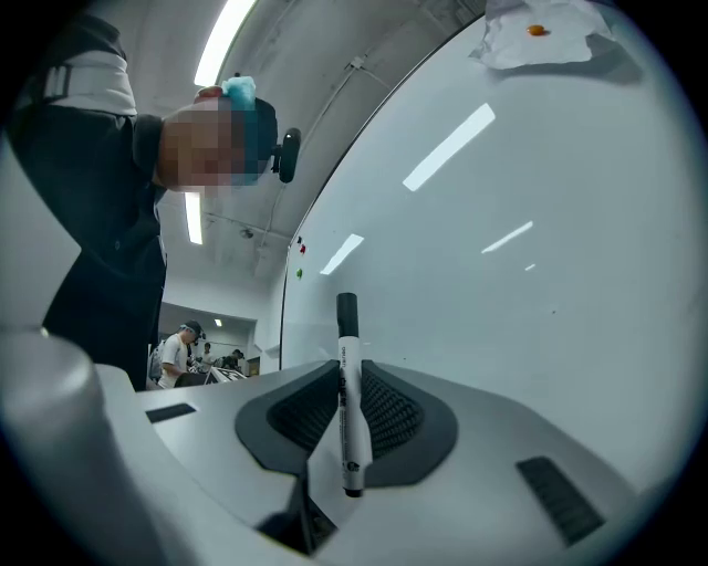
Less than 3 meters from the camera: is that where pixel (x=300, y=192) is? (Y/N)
Y
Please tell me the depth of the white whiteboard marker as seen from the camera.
0.098 meters
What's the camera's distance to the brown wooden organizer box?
no brown wooden organizer box in view
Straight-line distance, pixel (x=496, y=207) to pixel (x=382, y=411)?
0.193 meters
